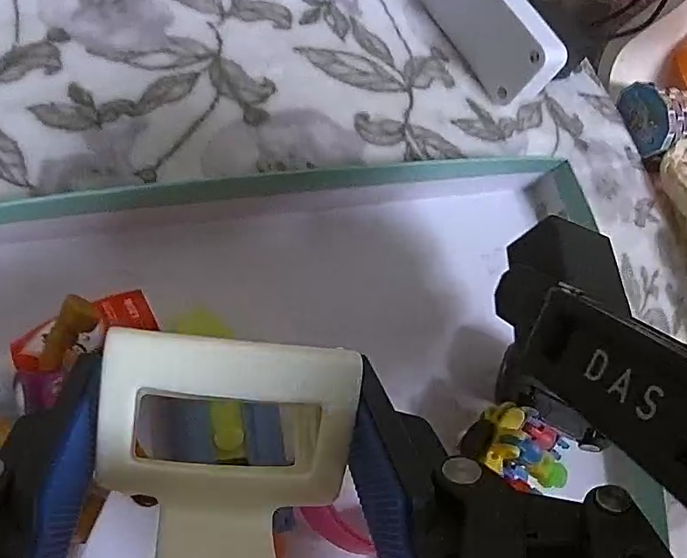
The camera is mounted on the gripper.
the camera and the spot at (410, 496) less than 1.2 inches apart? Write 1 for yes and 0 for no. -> 0
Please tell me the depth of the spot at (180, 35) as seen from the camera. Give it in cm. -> 24.5 centimeters from the camera.
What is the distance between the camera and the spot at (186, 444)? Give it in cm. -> It's roughly 16.9 centimeters from the lens.
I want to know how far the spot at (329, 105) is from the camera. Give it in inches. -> About 10.3 inches from the camera.
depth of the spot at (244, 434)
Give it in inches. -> Estimated at 7.0 inches.
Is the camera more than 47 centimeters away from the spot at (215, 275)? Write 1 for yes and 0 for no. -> 0
